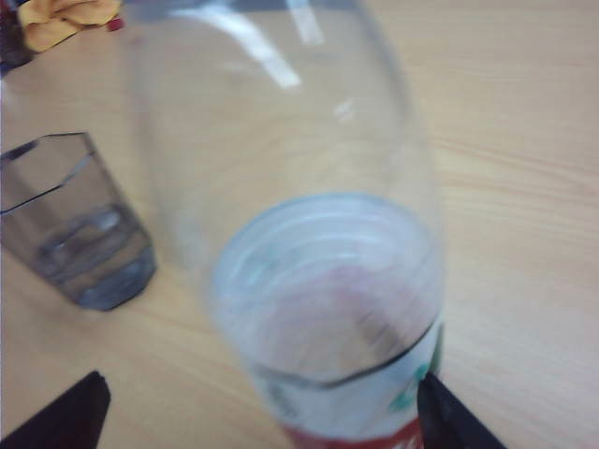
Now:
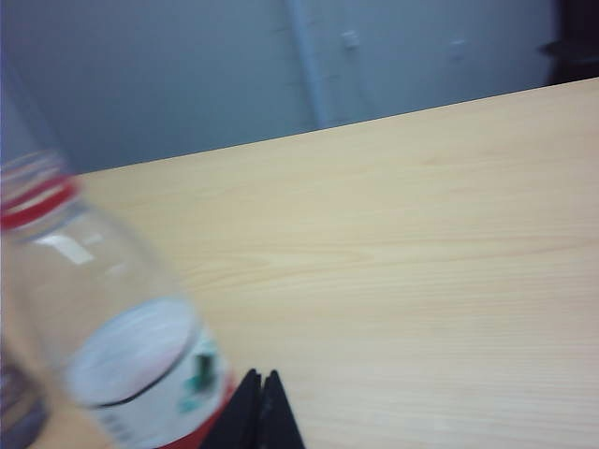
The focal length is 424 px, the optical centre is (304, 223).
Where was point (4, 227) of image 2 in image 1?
out of view
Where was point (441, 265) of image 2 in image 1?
out of view
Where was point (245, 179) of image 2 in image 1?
[403, 43]
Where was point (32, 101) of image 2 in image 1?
out of view
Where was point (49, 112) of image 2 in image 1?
out of view
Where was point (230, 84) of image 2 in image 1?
out of view
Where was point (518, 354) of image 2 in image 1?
out of view
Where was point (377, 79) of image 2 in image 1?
out of view
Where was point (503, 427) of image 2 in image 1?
out of view
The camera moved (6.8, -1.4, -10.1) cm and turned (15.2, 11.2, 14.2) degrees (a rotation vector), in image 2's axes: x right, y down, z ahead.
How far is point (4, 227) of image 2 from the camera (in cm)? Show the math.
Match in image 1: out of view, so can't triangulate
Estimated depth ≈ 16.1 cm
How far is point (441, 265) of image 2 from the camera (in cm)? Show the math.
Match in image 1: out of view, so can't triangulate
Estimated depth ≈ 38.3 cm
